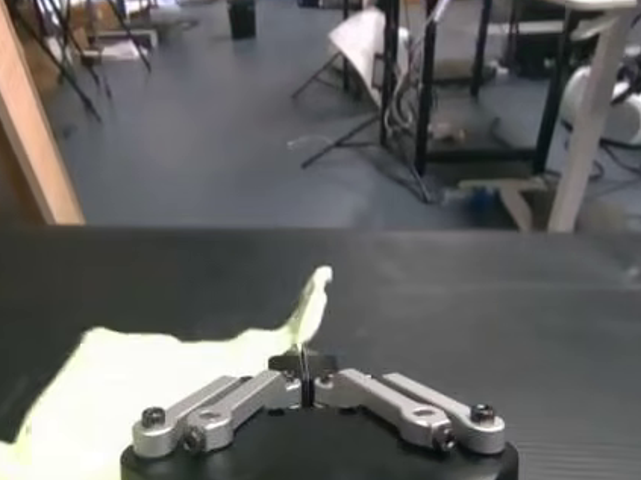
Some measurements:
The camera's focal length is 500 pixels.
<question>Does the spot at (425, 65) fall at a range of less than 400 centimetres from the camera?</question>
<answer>yes</answer>
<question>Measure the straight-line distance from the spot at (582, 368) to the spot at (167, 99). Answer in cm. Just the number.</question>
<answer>343.7</answer>
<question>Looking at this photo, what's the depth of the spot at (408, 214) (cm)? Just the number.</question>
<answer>193.6</answer>
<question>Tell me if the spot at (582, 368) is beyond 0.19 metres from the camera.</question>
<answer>yes</answer>
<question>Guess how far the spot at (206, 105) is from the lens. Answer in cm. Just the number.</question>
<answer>317.2</answer>
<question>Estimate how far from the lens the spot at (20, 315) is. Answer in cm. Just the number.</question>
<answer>31.3</answer>
